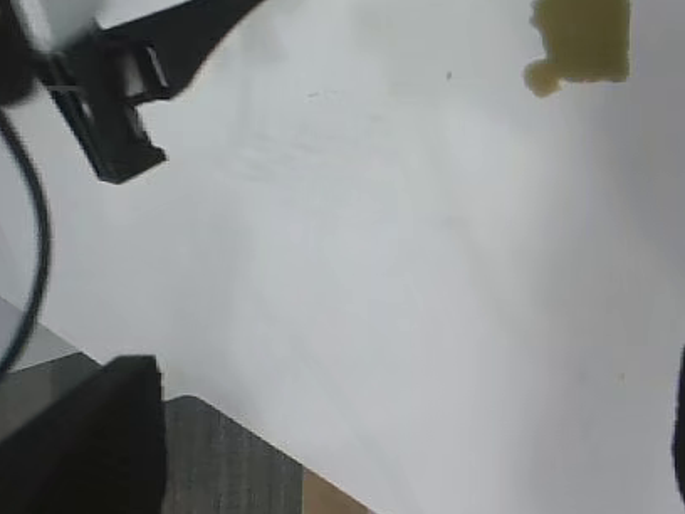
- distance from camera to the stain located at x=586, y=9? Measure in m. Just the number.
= 0.328
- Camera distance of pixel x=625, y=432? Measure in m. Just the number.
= 0.346
